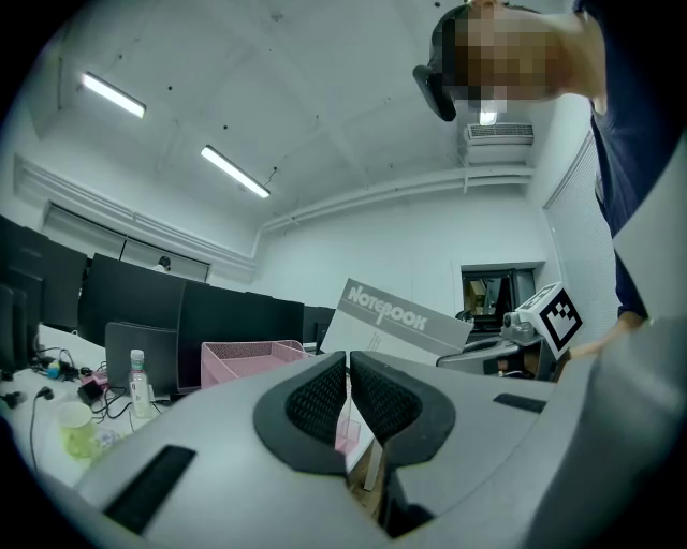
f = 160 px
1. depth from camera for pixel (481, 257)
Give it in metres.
1.64
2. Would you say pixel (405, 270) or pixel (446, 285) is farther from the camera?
pixel (405, 270)
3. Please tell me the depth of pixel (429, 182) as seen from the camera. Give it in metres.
1.88
